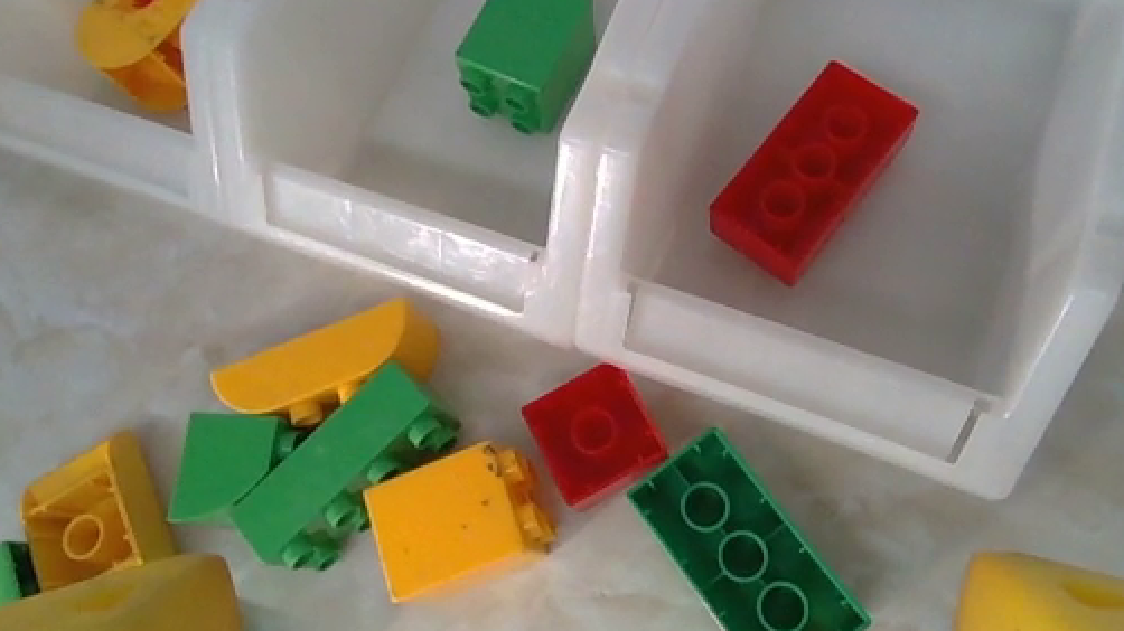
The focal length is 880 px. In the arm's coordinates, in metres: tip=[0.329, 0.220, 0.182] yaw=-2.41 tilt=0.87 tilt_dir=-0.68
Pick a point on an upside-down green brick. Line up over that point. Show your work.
Upside-down green brick: pixel (746, 556)
Spot straight below the gripper: (703, 627)
Gap right in the picture ~ 0.014 m
Gap up in the picture ~ 0.017 m
Picture right, in the arm's axes = (cos(yaw), sin(yaw)) = (cos(-2.41), sin(-2.41)) = (-0.744, -0.668)
Picture up, in the arm's axes = (-sin(yaw), cos(yaw)) = (0.668, -0.744)
Move = gap right * picture right + gap up * picture up = 0.014 * (-0.744, -0.668) + 0.017 * (0.668, -0.744) = (0.001, -0.022) m
Goal = tip + move = (0.329, 0.220) + (0.001, -0.022) = (0.330, 0.198) m
Length of the move = sqrt(0.001**2 + (-0.022)**2) = 0.022 m
Lined up before the move (within 0.02 m)? 0.022 >= 0.02, so no
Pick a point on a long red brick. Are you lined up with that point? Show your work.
Long red brick: pixel (811, 168)
Spot straight below the gripper: (703, 627)
Gap right in the picture ~ 0.042 m
Gap up in the picture ~ 0.129 m
Picture right, in the arm's axes = (cos(yaw), sin(yaw)) = (cos(-2.41), sin(-2.41)) = (-0.744, -0.668)
Picture up, in the arm's axes = (-sin(yaw), cos(yaw)) = (0.668, -0.744)
Move = gap right * picture right + gap up * picture up = 0.042 * (-0.744, -0.668) + 0.129 * (0.668, -0.744) = (0.055, -0.124) m
Goal = tip + move = (0.329, 0.220) + (0.055, -0.124) = (0.384, 0.096) m
Length of the move = sqrt(0.055**2 + (-0.124)**2) = 0.136 m
Lined up (within 0.02 m)? 0.136 >= 0.02, so no
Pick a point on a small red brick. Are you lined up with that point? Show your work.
Small red brick: pixel (594, 430)
Spot straight below the gripper: (703, 627)
Gap right in the picture ~ -0.026 m
Gap up in the picture ~ 0.052 m
Picture right, in the arm's axes = (cos(yaw), sin(yaw)) = (cos(-2.41), sin(-2.41)) = (-0.744, -0.668)
Picture up, in the arm's axes = (-sin(yaw), cos(yaw)) = (0.668, -0.744)
Move = gap right * picture right + gap up * picture up = -0.026 * (-0.744, -0.668) + 0.052 * (0.668, -0.744) = (0.054, -0.021) m
Goal = tip + move = (0.329, 0.220) + (0.054, -0.021) = (0.383, 0.199) m
Length of the move = sqrt(0.054**2 + (-0.021)**2) = 0.058 m
Lined up (within 0.02 m)? 0.058 >= 0.02, so no
